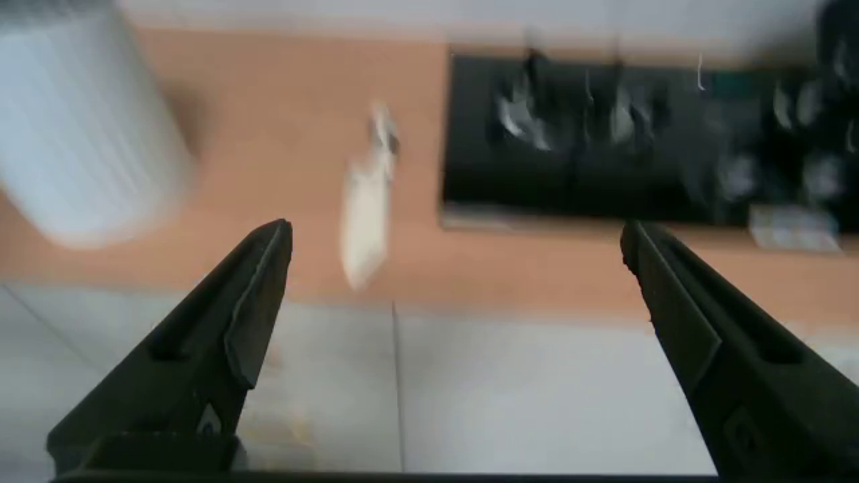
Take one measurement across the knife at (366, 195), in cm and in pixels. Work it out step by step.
True size ~ 5.1 cm
Endpoints: (342, 193), (390, 198)
Apparent size = sqrt((390 - 342)**2 + (198 - 193)**2) = 48 px
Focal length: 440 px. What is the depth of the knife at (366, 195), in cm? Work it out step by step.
Depth = focal length * true size / apparent size = 440 * 5.1 / 48 = 46.8 cm
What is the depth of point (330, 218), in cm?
43.5
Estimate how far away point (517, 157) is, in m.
0.509
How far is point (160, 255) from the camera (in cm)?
39.8
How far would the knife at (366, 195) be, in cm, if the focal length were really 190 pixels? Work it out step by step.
Depth = focal length * true size / apparent size = 190 * 5.1 / 48 = 20.2 cm
